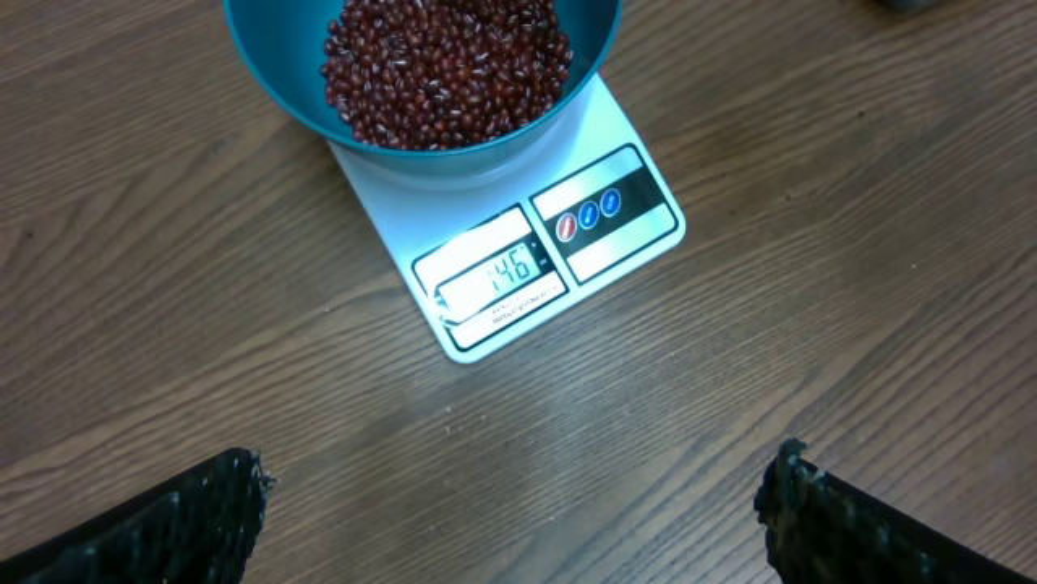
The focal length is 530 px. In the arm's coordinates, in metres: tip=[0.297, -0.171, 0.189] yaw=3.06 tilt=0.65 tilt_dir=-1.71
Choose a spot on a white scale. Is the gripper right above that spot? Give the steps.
White scale: pixel (509, 240)
Where the gripper would land: (503, 425)
Gap right in the image ≈ 0.002 m
Gap up in the image ≈ 0.098 m
Image right, in the arm's axes = (cos(yaw), sin(yaw)) = (cos(3.06), sin(3.06)) = (-0.997, 0.082)
Image up, in the arm's axes = (-sin(yaw), cos(yaw)) = (-0.082, -0.997)
Move = gap right × image right + gap up × image up = 0.002 × (-0.997, 0.082) + 0.098 × (-0.082, -0.997) = (-0.010, -0.098) m
Target = tip + move = (0.297, -0.171) + (-0.010, -0.098) = (0.287, -0.269) m
Length of the move = √((-0.010)² + (-0.098)²) = 0.099 m
Lined up (within 0.02 m)? 0.099 ≥ 0.02, so no
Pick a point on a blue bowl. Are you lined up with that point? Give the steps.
Blue bowl: pixel (279, 26)
Where the gripper would land: (503, 425)
Gap right in the image ≈ -0.109 m
Gap up in the image ≈ 0.185 m
Image right, in the arm's axes = (cos(yaw), sin(yaw)) = (cos(3.06), sin(3.06)) = (-0.997, 0.082)
Image up, in the arm's axes = (-sin(yaw), cos(yaw)) = (-0.082, -0.997)
Move = gap right × image right + gap up × image up = -0.109 × (-0.997, 0.082) + 0.185 × (-0.082, -0.997) = (0.094, -0.193) m
Target = tip + move = (0.297, -0.171) + (0.094, -0.193) = (0.391, -0.364) m
Length of the move = √(0.094² + (-0.193)²) = 0.215 m
Lined up (within 0.02 m)? 0.215 ≥ 0.02, so no
